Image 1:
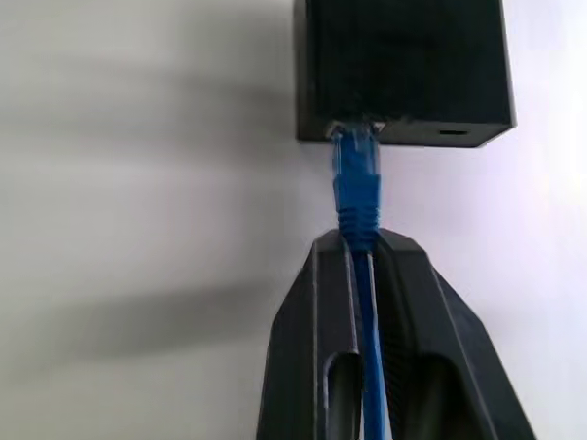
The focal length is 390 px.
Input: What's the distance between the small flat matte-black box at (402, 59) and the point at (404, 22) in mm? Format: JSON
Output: {"value_mm": 10}
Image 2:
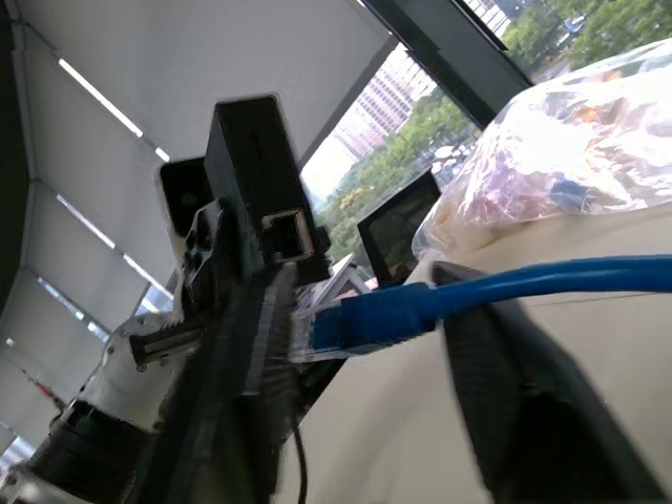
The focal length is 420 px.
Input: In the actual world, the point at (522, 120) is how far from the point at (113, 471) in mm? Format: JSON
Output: {"value_mm": 495}
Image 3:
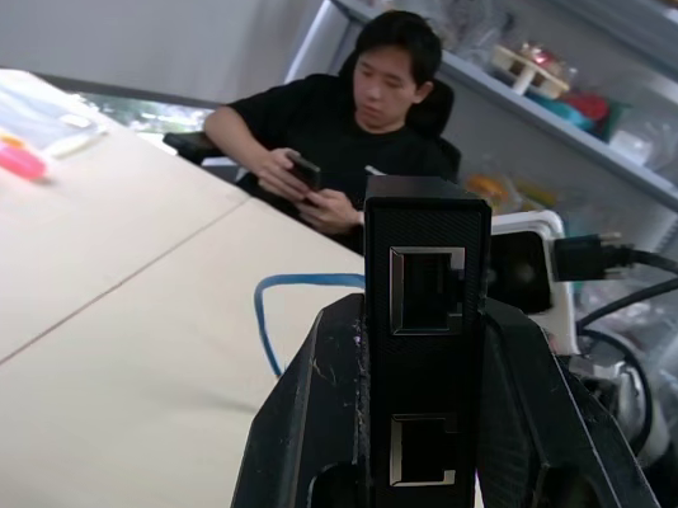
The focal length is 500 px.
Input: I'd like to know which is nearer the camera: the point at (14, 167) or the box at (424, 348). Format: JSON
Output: {"value": "box at (424, 348)"}
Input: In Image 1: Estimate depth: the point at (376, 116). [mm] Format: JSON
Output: {"value_mm": 88}
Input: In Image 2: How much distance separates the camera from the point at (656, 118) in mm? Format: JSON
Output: {"value_mm": 324}
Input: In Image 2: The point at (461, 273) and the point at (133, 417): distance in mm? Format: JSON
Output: {"value_mm": 213}
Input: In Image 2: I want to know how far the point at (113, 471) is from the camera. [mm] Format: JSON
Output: {"value_mm": 220}
